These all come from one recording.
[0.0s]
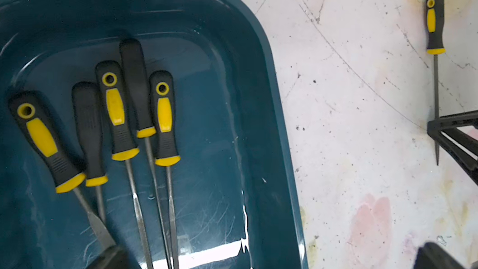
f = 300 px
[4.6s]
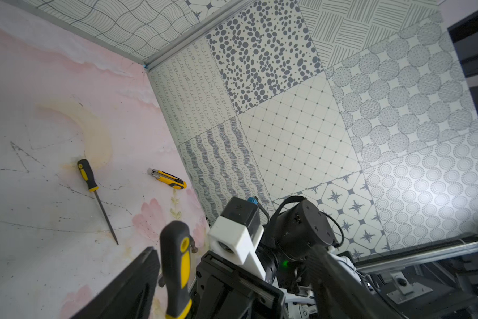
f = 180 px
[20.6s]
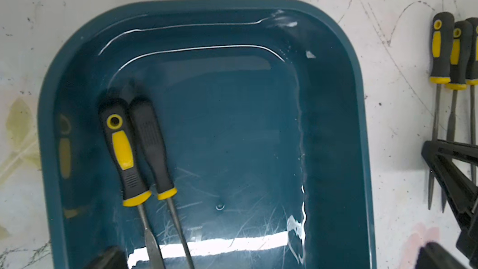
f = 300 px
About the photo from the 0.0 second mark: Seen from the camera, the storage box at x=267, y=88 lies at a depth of 19.1 centimetres.
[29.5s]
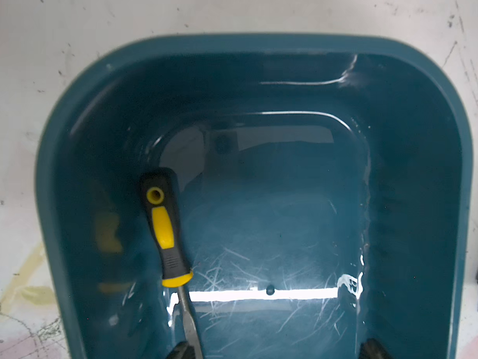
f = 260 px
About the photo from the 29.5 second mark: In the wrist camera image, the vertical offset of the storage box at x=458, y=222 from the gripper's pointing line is 2.9 centimetres up.
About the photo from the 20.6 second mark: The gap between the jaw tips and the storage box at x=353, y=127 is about 11.0 centimetres.
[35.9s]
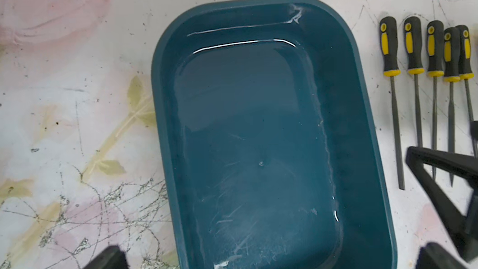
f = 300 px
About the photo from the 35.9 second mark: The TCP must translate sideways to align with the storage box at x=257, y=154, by 1.4 centimetres to the left.
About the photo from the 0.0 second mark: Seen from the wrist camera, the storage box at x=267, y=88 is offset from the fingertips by 0.3 centimetres to the left.
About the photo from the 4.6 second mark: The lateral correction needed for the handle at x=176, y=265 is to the left.
